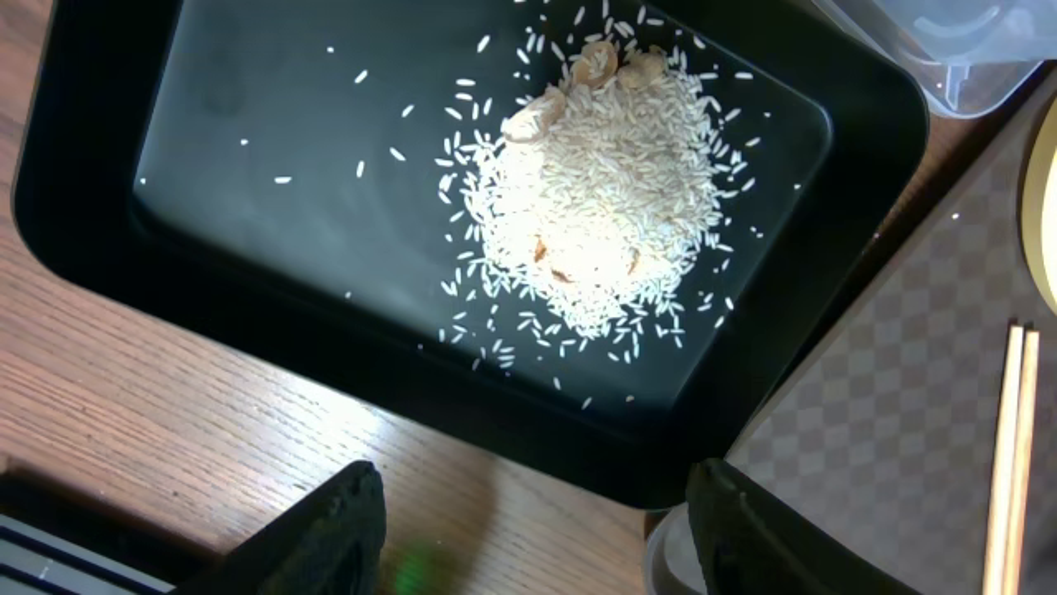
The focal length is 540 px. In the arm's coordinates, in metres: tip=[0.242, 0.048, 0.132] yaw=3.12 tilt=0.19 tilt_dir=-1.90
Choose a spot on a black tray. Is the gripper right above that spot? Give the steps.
Black tray: pixel (236, 261)
Spot straight below the gripper: (511, 288)
Error right in the picture ~ -0.115 m
Error up in the picture ~ 0.012 m
Picture right, in the arm's axes = (cos(yaw), sin(yaw)) = (cos(3.12), sin(3.12)) = (-1.000, 0.022)
Picture up, in the arm's axes = (-sin(yaw), cos(yaw)) = (-0.022, -1.000)
Move = error right * picture right + error up * picture up = -0.115 * (-1.000, 0.022) + 0.012 * (-0.022, -1.000) = (0.115, -0.015) m
New position = tip + move = (0.242, 0.048) + (0.115, -0.015) = (0.357, 0.033) m
Distance to move = sqrt(0.115**2 + (-0.015)**2) = 0.116 m
Lined up (within 0.02 m)? 0.116 >= 0.02, so no
